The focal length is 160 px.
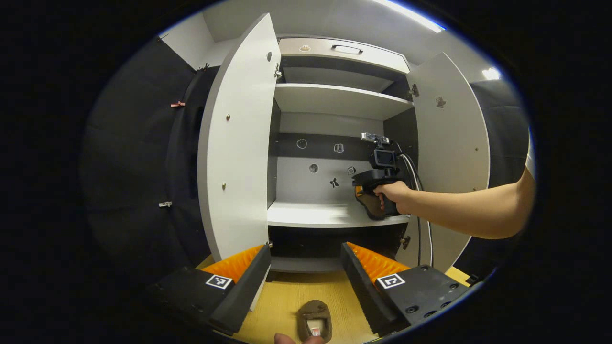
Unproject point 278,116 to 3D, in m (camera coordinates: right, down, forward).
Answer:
(-0.111, -0.275, 0.591)

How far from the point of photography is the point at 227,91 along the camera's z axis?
151 millimetres

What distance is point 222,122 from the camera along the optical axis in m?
0.16

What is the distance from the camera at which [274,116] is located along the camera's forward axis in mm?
515

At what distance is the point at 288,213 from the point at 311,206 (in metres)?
0.13

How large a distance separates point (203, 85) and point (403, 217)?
1431 millimetres

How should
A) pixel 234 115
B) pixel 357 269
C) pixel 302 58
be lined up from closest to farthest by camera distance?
1. pixel 357 269
2. pixel 234 115
3. pixel 302 58

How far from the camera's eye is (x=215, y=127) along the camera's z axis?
0.481ft

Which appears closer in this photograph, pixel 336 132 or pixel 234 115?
pixel 234 115

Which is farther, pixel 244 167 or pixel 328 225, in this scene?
pixel 328 225

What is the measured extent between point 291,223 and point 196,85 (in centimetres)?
121.0

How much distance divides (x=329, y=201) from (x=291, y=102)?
0.51 m

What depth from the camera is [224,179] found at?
18.5 centimetres

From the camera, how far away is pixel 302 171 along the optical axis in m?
0.69

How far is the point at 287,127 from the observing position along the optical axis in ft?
2.20

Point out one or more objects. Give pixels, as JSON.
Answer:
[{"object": "wooden floor", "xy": [282, 306]}]

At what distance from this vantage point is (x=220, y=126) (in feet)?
0.52

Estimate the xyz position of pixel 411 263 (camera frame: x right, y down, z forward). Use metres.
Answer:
(0.345, 0.327, 0.321)
